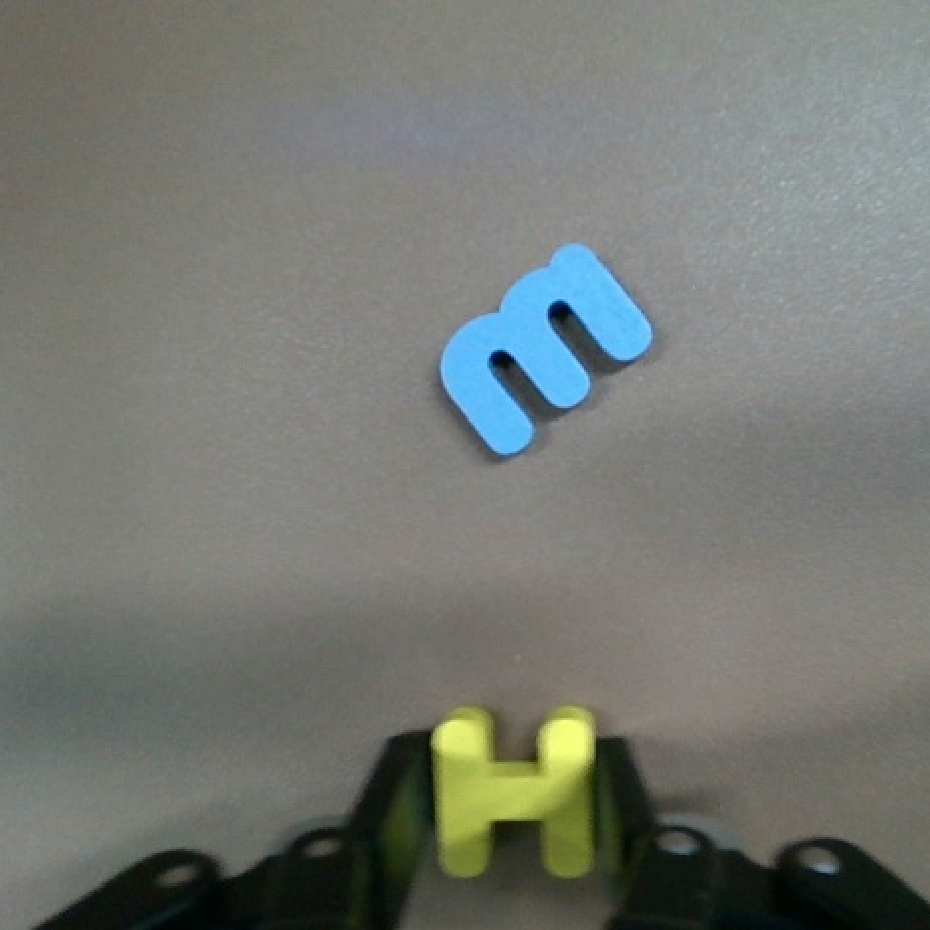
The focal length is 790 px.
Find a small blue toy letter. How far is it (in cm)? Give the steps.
Position in the image: (577, 282)
Edge pixels: (504, 302), (581, 398)
Apparent size = √((581 − 504)² + (398 − 302)²) = 123 px
Real size ≈ 2.2 cm
Distance from the camera = focal length × real size / apparent size = 790 × 2.2 / 123 = 14.1 cm
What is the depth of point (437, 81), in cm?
14.8
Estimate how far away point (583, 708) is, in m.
0.156
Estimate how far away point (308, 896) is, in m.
0.102
